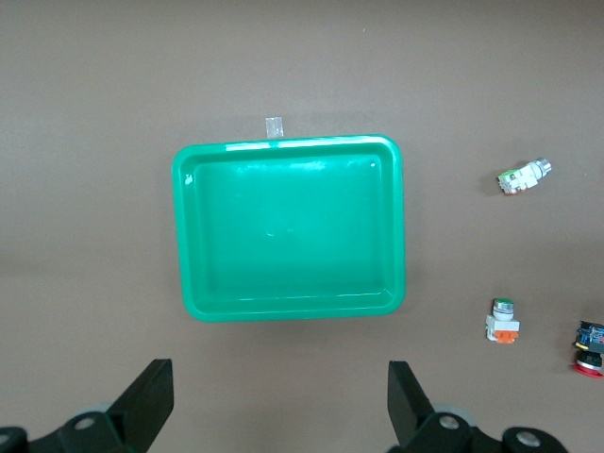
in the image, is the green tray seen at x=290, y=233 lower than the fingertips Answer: no
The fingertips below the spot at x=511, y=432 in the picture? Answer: no
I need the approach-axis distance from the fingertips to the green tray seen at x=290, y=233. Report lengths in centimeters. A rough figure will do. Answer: approximately 40 cm
